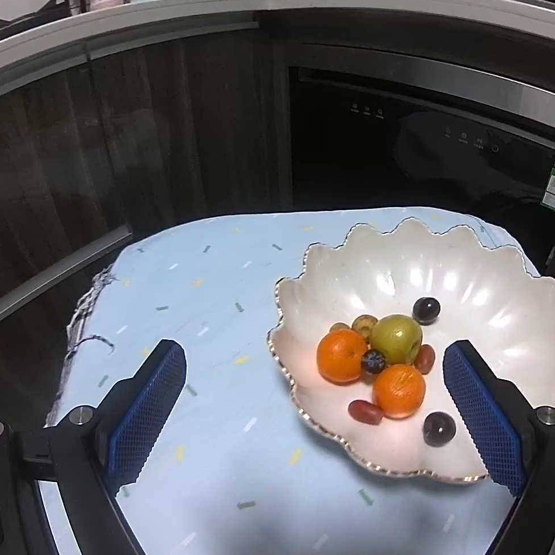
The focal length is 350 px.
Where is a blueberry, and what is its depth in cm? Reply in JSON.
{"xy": [427, 308], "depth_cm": 33.0}
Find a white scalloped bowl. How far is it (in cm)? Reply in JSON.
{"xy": [494, 303], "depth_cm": 33.2}
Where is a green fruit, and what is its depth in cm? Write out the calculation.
Location: (396, 337)
Edges: (383, 354), (415, 321)
Apparent span = √((415 - 383)² + (354 - 321)²) = 46 px
Physical span ≈ 4.0 cm
Distance = focal length × physical span / apparent span = 350 × 4.0 / 46 = 30.4 cm
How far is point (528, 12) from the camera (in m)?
0.299
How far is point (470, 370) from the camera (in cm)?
9.0
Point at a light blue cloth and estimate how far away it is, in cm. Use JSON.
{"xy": [243, 504], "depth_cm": 20.6}
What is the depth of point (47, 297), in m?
0.484
